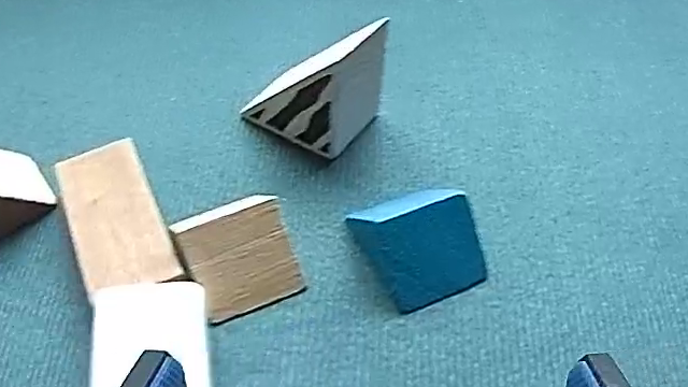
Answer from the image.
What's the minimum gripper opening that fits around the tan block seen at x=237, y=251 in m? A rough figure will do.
Roughly 0.03 m
